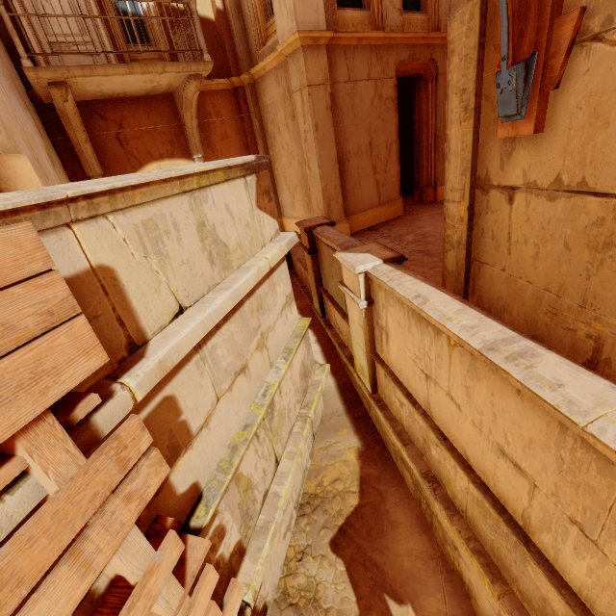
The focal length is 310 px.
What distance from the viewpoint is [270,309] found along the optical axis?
11.5ft

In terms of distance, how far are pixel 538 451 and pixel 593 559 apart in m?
0.49

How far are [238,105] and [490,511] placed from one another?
11.0m

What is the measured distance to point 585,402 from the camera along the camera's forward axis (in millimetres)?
1356

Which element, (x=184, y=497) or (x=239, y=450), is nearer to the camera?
(x=184, y=497)

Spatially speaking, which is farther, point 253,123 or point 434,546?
point 253,123

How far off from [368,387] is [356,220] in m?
6.15

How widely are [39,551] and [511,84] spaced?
9.92 ft

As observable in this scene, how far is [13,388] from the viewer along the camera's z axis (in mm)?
997

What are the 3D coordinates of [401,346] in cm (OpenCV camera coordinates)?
(92, 37, 302)

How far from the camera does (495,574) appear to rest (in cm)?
229

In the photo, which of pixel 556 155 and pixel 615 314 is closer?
pixel 615 314

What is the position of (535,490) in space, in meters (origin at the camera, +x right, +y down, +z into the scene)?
(1.29, 1.03, 1.74)

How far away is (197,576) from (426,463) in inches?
87.7

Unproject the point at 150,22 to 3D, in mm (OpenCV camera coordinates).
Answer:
(-4074, -7387, 7973)

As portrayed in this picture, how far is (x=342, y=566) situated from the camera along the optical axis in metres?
3.39

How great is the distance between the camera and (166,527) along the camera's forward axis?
5.78ft

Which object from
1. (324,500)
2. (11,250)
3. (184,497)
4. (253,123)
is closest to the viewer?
(11,250)

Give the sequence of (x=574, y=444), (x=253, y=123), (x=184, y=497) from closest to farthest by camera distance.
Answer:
(x=574, y=444)
(x=184, y=497)
(x=253, y=123)

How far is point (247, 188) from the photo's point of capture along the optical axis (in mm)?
3076

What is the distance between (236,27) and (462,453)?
432 inches

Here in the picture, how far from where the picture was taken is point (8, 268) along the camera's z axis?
0.99 metres

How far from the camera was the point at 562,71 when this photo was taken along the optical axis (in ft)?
5.20
